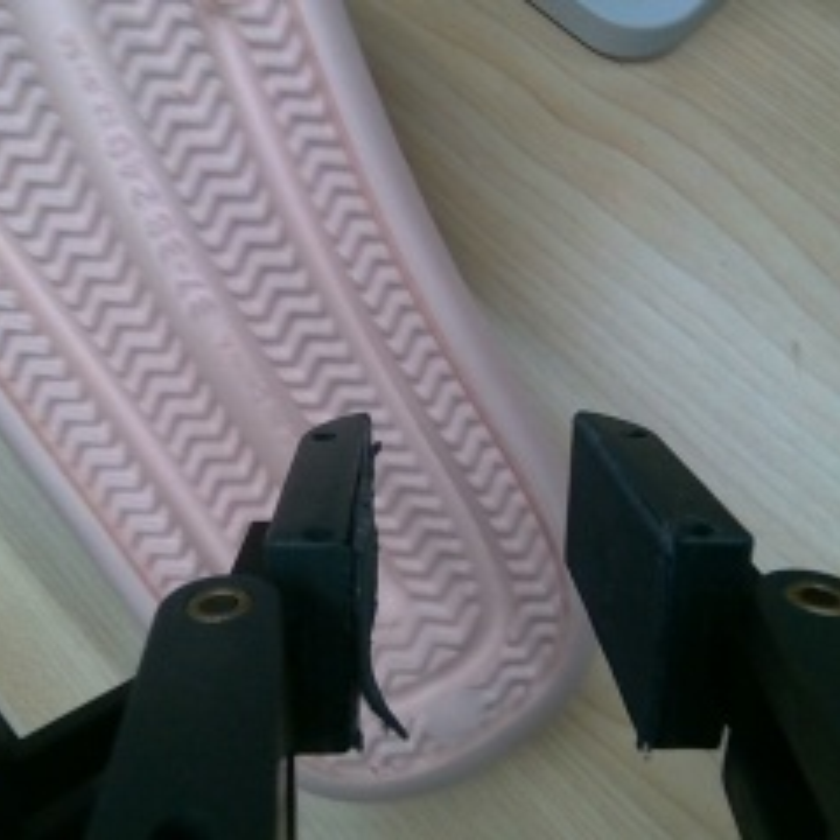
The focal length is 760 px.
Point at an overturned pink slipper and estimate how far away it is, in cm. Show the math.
Pixel: (176, 351)
Edge pixels: (5, 435), (431, 222)
Span in the image = √((431 − 5)² + (435 − 222)²) = 476 px
True span ≈ 9.4 cm
Distance from the camera = focal length × true span / span in the image = 760 × 9.4 / 476 = 15.0 cm
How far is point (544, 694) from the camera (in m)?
0.164
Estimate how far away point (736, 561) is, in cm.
7.2
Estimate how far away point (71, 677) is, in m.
0.197
